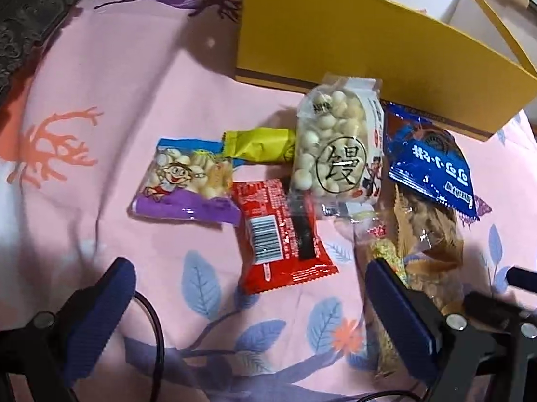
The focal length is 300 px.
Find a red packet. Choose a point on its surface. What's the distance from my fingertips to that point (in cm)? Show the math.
Where the fingertips would meet: pixel (248, 254), depth ~ 13.1 cm
Red packet: pixel (287, 249), depth ~ 18.7 cm
Ahead = object depth - fingertip depth = 18.7 - 13.1 = 5.6 cm
Right of the fingertips ~ 2.5 cm
Down from the fingertips ~ 1.2 cm
Total distance = sqrt(ahead**2 + right**2 + down**2) = sqrt(5.6**2 + 2.5**2 + 1.2**2) = 6.2 cm
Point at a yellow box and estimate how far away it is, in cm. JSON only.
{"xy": [330, 2], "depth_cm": 18.3}
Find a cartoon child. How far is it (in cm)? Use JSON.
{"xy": [175, 175], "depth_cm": 20.3}
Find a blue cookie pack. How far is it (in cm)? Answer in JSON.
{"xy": [426, 158], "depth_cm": 21.4}
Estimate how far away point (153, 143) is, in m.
0.228
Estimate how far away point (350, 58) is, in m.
0.229
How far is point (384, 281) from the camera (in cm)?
9.6
